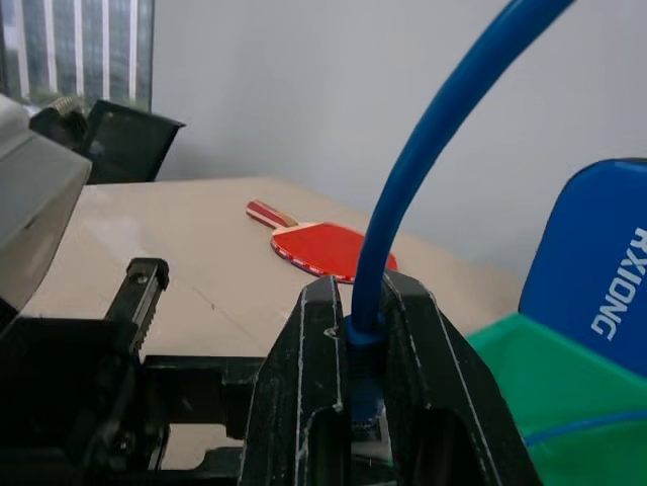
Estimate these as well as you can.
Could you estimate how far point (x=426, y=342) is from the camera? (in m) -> approx. 0.068 m
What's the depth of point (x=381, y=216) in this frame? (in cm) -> approx. 6.9 cm
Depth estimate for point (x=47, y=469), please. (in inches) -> approx. 3.4 in
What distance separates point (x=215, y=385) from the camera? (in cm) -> approx. 13.1 cm
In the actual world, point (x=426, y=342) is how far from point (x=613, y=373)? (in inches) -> approx. 9.2 in
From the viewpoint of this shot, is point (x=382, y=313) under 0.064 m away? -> no
